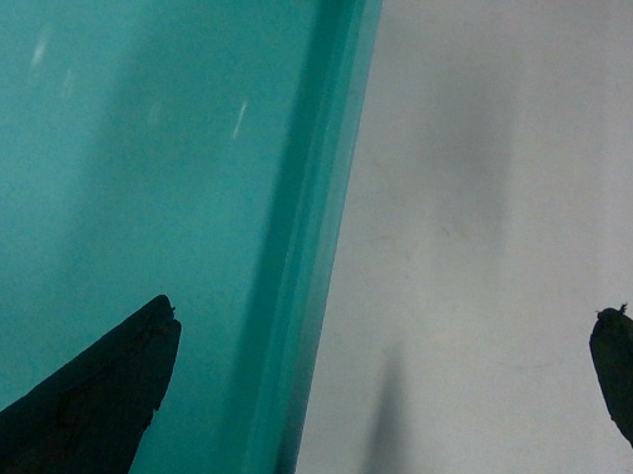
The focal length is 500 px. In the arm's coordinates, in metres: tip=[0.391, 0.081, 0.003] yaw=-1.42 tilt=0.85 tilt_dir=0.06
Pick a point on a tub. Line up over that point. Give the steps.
Tub: at (119, 115)
Going straight down, the gripper lands at: (338, 341)
Error right in the image ≈ -0.095 m
Error up in the image ≈ 0.088 m
Image right, in the arm's axes = (cos(yaw), sin(yaw)) = (cos(-1.42), sin(-1.42)) = (0.150, -0.989)
Image up, in the arm's axes = (-sin(yaw), cos(yaw)) = (0.989, 0.150)
Move = error right * image right + error up * image up = -0.095 * (0.150, -0.989) + 0.088 * (0.989, 0.150) = (0.073, 0.107) m
Target = tip + move = (0.391, 0.081) + (0.073, 0.107) = (0.464, 0.188) m
Length of the move = sqrt(0.073^2 + 0.107^2) = 0.130 m
Lined up before the move (within 0.02 m)? 0.130 >= 0.02, so no
